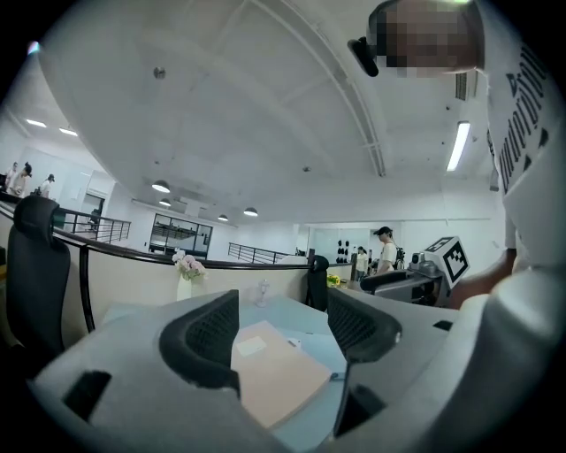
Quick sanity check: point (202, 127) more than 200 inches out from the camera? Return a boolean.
false
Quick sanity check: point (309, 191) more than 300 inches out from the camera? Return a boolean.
false
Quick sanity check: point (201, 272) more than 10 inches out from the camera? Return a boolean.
true
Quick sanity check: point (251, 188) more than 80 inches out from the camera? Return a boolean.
true
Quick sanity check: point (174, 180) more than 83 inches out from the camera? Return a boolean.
true
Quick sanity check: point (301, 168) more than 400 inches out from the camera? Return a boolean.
false
